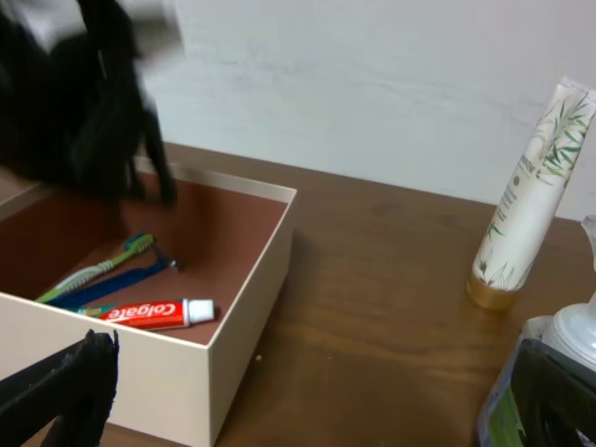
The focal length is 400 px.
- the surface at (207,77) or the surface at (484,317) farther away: surface at (207,77)
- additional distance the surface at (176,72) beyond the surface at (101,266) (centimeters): 23.4
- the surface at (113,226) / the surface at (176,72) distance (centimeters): 28.8
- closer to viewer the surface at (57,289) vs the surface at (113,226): surface at (57,289)
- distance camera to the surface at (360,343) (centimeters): 33.0
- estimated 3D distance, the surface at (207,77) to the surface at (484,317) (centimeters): 47.9
